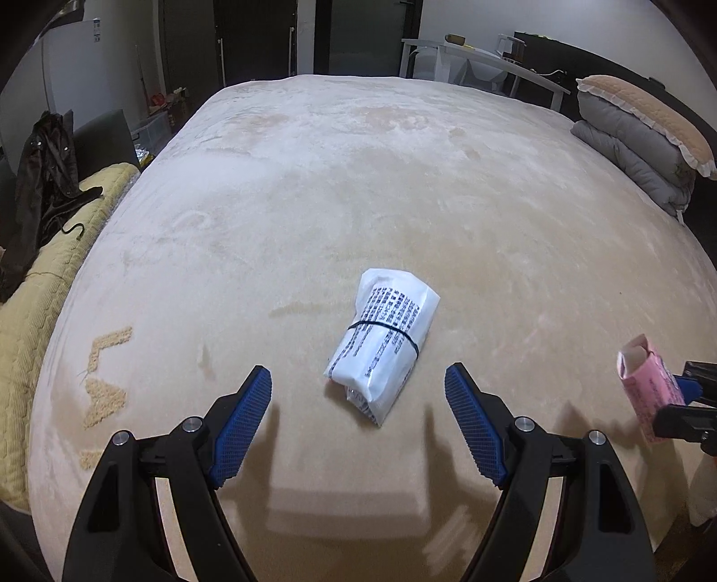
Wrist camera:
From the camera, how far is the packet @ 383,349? 125mm.
